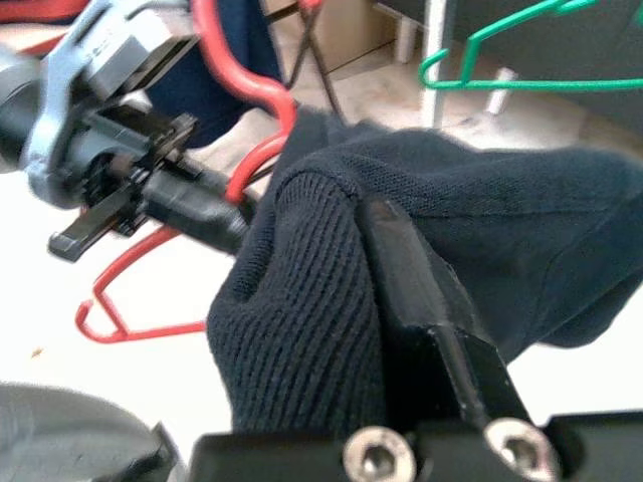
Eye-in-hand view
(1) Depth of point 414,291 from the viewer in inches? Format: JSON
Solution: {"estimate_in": 2.4}
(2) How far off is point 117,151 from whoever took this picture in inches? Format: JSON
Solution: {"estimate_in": 7.0}
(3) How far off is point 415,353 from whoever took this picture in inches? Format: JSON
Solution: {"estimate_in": 2.3}
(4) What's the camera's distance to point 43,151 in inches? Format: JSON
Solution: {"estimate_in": 6.7}
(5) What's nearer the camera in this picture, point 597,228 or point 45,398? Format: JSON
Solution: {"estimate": "point 597,228"}
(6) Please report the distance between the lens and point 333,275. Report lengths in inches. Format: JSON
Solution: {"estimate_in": 2.5}
